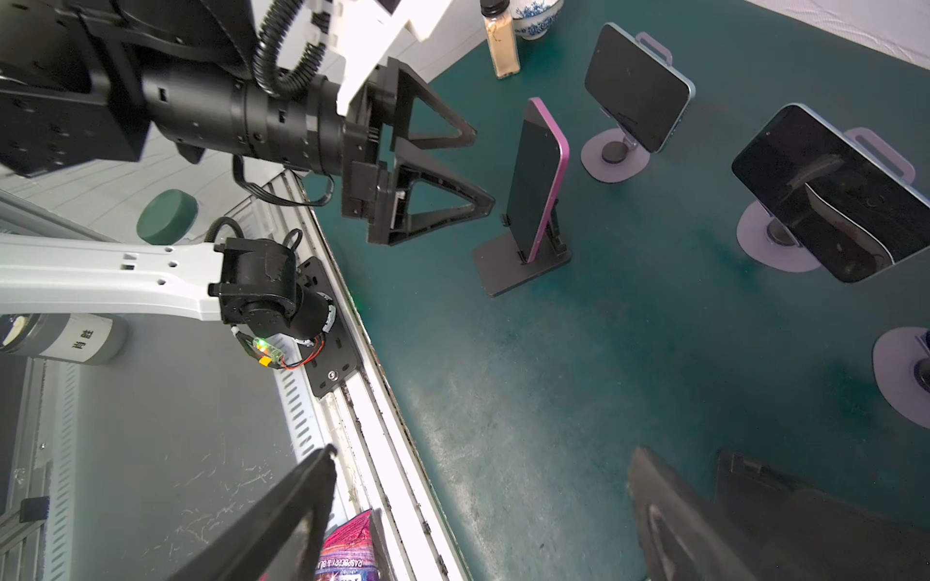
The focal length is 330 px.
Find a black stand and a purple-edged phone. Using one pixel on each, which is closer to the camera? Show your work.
Black stand: at (505, 269), depth ≈ 41.6 cm
Purple-edged phone: at (544, 144), depth ≈ 27.2 cm
Comparison: 27.2 < 41.6
Closer to the camera: purple-edged phone
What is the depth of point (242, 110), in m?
0.19
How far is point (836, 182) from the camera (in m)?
0.27
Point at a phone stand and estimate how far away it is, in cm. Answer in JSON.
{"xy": [767, 240], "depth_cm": 35.4}
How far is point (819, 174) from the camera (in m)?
0.28
